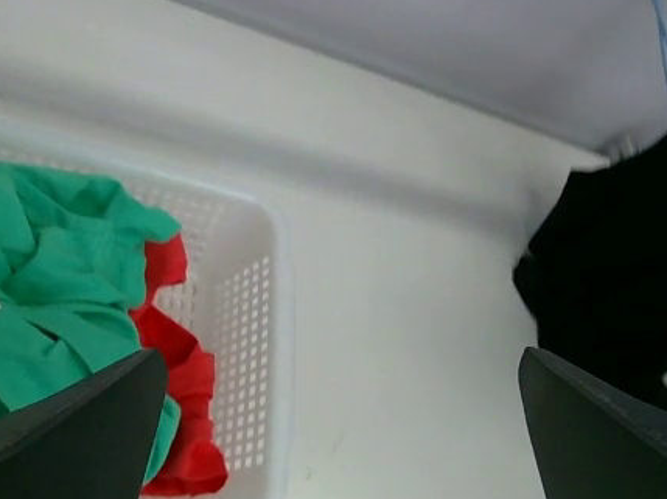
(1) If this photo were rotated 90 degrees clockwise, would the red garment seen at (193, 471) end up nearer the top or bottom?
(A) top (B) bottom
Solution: A
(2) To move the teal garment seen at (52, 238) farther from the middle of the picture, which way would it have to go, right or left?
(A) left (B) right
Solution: A
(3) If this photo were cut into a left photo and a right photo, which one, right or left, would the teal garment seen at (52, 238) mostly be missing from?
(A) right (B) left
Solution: A
